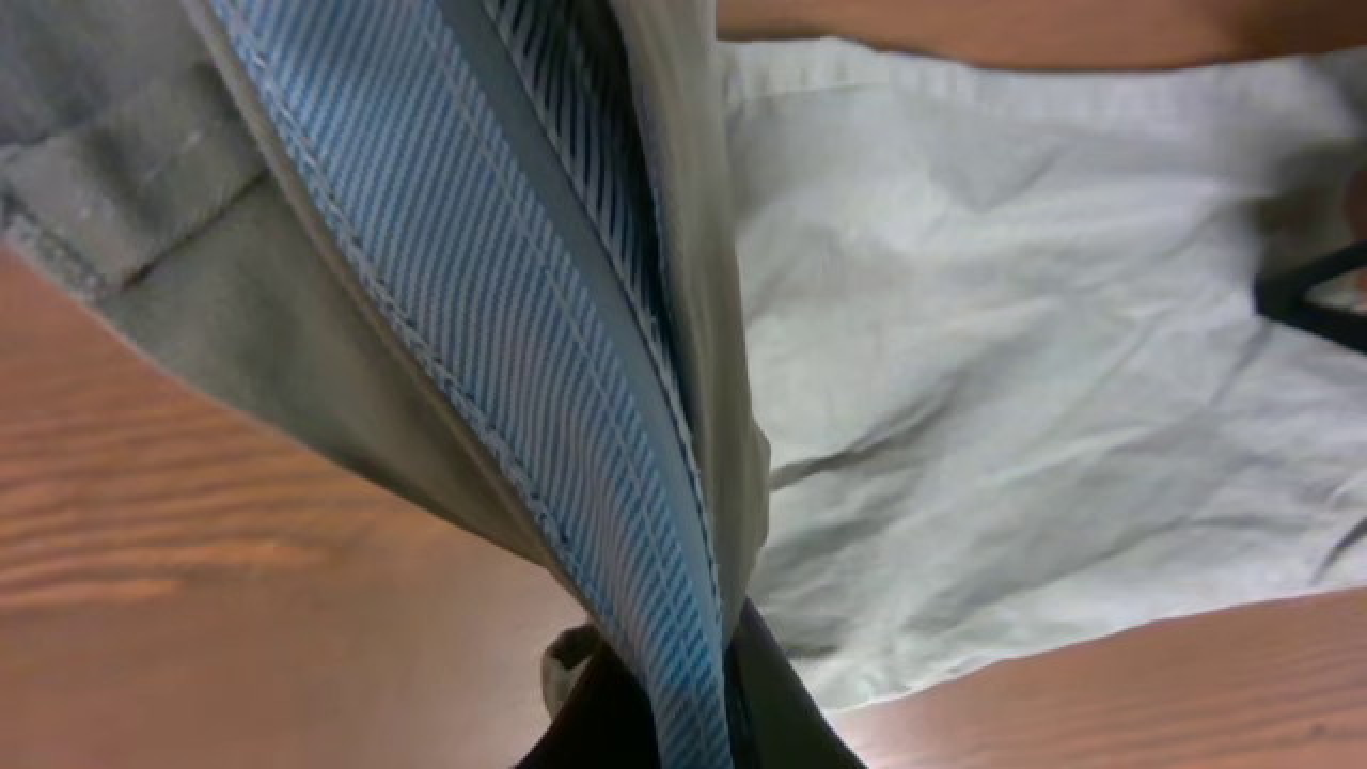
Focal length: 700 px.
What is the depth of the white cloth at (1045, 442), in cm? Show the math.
Real size ~ 26.6 cm
Opposite edges: (1045, 75), (1045, 648)
Size in pixels = 648 - 75 = 573 px
Distance = focal length * real size / size in pixels = 700 * 26.6 / 573 = 32.5 cm
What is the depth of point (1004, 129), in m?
0.324
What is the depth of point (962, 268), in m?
0.317
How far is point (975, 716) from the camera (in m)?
0.302
